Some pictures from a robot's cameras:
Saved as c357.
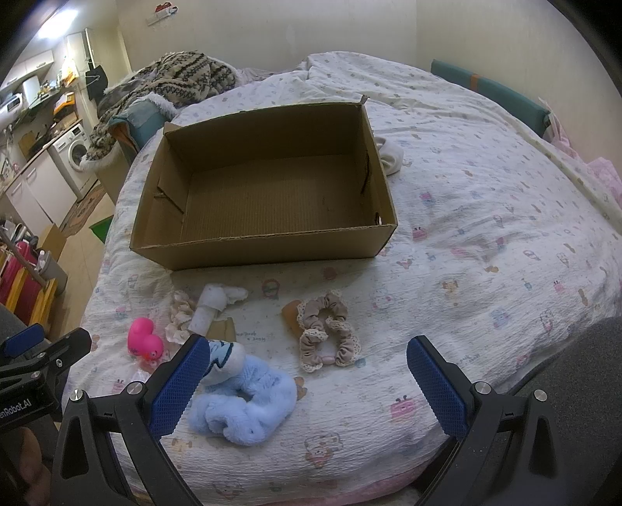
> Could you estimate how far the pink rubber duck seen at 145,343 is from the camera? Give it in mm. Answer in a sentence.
The camera is separated from the pink rubber duck seen at 145,343 by 207 mm.
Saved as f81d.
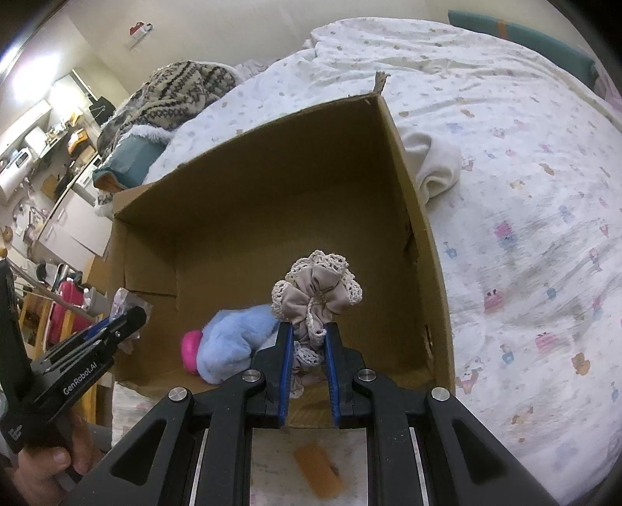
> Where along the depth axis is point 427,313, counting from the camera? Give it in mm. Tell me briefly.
In camera coordinates, point 427,313 has a depth of 129 mm.
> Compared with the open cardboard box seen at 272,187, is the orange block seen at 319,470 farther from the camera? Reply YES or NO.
NO
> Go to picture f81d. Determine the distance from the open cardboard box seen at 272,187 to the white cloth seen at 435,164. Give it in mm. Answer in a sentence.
The open cardboard box seen at 272,187 and the white cloth seen at 435,164 sit about 157 mm from each other.
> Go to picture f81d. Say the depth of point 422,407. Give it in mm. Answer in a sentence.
The estimated depth of point 422,407 from the camera is 64 mm.
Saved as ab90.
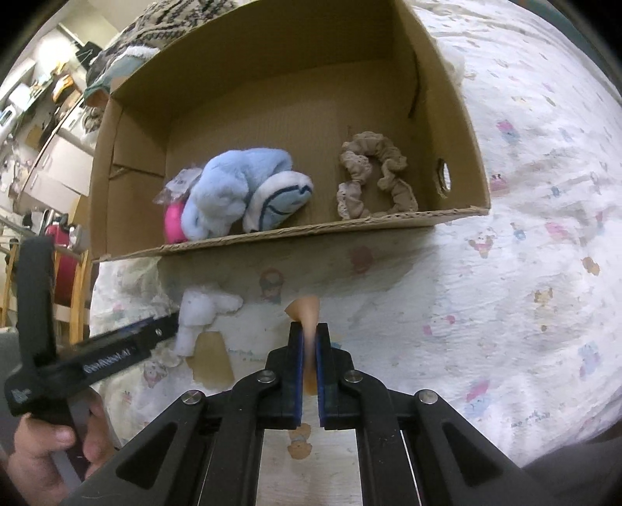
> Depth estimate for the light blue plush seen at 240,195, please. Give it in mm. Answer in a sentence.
The light blue plush seen at 240,195 sits 144 mm from the camera.
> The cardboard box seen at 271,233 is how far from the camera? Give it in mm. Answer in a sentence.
The cardboard box seen at 271,233 appears at a camera distance of 99 mm.
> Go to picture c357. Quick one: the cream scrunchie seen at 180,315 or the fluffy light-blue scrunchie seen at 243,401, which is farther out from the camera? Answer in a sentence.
Of the two, the fluffy light-blue scrunchie seen at 243,401 and the cream scrunchie seen at 180,315, the farther is the cream scrunchie.
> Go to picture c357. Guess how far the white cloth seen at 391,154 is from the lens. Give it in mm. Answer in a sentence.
In camera coordinates, the white cloth seen at 391,154 has a depth of 337 mm.
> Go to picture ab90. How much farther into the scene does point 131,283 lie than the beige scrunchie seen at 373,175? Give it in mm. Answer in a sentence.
The depth offset of point 131,283 relative to the beige scrunchie seen at 373,175 is 49 mm.
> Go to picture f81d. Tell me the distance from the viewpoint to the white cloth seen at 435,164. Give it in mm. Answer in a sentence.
The depth at the white cloth seen at 435,164 is 188 mm.
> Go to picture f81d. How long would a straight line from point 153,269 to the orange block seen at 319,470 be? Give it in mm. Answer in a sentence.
distance from point 153,269 to the orange block seen at 319,470 is roughly 274 mm
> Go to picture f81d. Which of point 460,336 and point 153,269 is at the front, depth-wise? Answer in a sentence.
Of point 460,336 and point 153,269, the shallower in depth is point 460,336.
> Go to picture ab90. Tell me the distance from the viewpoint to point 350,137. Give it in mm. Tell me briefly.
The distance between the lens and point 350,137 is 175 mm.
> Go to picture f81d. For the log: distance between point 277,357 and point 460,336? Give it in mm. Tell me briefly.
The distance from point 277,357 to point 460,336 is 163 mm.
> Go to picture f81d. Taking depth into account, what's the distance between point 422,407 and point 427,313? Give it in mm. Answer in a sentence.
The vector from point 422,407 to point 427,313 has a length of 76 mm.
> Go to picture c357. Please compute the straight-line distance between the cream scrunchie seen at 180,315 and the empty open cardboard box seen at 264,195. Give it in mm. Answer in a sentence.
Measured point to point, the cream scrunchie seen at 180,315 and the empty open cardboard box seen at 264,195 are 201 mm apart.
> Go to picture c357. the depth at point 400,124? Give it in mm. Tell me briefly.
The range from the camera to point 400,124 is 557 mm.
